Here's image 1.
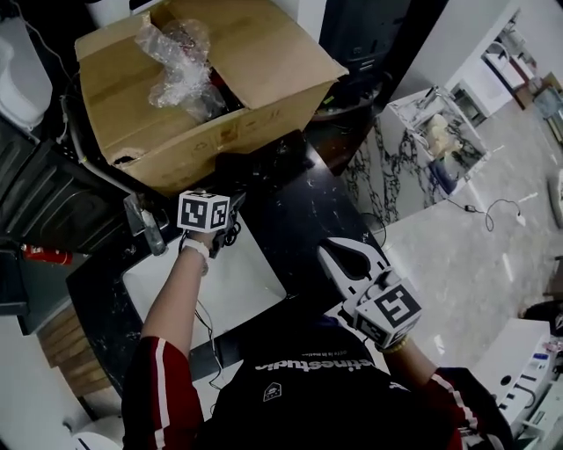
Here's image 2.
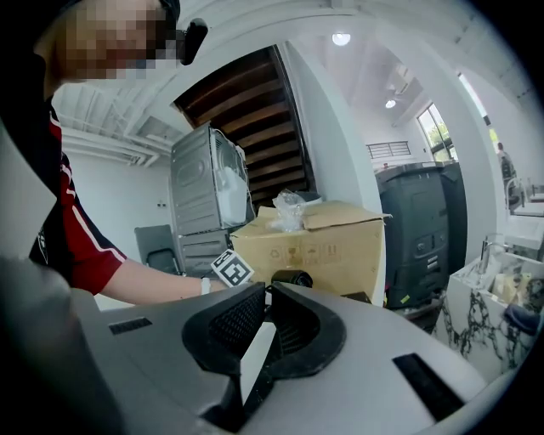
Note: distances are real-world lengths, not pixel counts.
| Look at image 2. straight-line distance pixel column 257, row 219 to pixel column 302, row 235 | 51 cm. |
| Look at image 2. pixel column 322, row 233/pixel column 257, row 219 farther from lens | Pixel column 257, row 219. |
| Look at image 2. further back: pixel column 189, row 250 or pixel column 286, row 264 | Pixel column 189, row 250. |
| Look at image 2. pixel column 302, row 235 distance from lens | 38 cm. |
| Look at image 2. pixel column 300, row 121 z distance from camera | 154 cm. |
